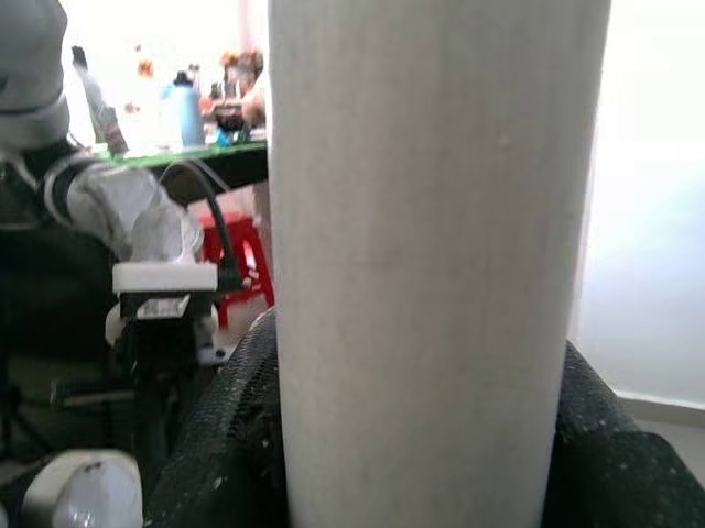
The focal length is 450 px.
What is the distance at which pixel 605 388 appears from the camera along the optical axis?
0.066 metres

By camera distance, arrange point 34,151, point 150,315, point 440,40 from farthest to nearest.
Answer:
point 34,151
point 150,315
point 440,40

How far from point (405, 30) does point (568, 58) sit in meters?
0.018

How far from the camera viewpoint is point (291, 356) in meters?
0.055

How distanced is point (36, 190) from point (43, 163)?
20 mm

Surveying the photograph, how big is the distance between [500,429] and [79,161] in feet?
1.135

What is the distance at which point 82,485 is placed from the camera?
1.129ft

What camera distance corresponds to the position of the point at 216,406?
6.4 cm

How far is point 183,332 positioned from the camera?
0.232 m

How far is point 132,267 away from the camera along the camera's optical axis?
0.636 ft

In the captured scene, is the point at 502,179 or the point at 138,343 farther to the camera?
the point at 138,343

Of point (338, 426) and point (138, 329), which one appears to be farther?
point (138, 329)

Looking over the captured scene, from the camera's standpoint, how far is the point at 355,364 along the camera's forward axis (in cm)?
5.1

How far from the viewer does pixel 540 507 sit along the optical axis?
0.060m

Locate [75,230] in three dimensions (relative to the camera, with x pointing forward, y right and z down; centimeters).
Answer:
(30.7, -19.0, -1.9)

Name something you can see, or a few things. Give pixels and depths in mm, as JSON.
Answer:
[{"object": "leg", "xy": [435, 252], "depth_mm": 49}]

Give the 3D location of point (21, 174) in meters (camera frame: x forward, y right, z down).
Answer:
(0.320, -0.236, -0.060)

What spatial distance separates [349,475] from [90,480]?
1.279ft
